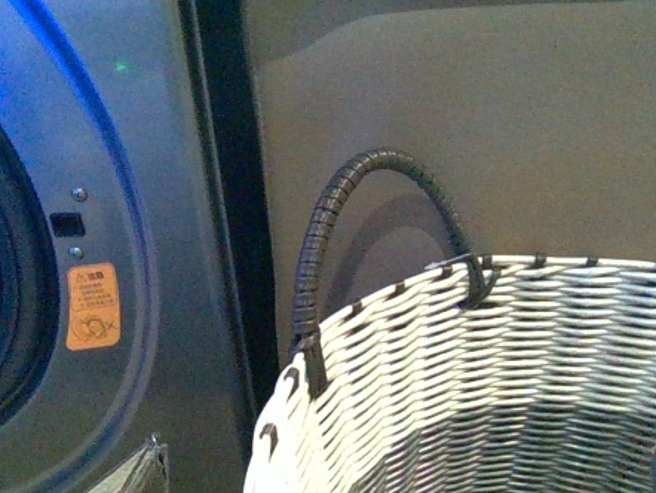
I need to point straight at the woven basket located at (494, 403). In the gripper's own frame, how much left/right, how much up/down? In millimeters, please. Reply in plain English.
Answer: To center the woven basket located at (494, 403) on the tool axis, the gripper moves 99 millimeters right and 199 millimeters down.
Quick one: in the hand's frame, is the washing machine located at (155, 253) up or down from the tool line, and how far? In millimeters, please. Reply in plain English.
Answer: The gripper's vertical error to the washing machine located at (155, 253), expressed in its own frame, is 77 millimeters down.
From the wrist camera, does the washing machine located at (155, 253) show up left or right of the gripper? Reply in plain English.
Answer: Relative to the gripper, the washing machine located at (155, 253) is on the left.
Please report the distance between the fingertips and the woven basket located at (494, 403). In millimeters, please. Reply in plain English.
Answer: The woven basket located at (494, 403) is located 347 millimeters from the end effector's fingertips.
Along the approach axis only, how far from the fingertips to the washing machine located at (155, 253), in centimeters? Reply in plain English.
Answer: Depth-wise, along the approach, the washing machine located at (155, 253) lies in front of the fingers by 25.8 centimeters.
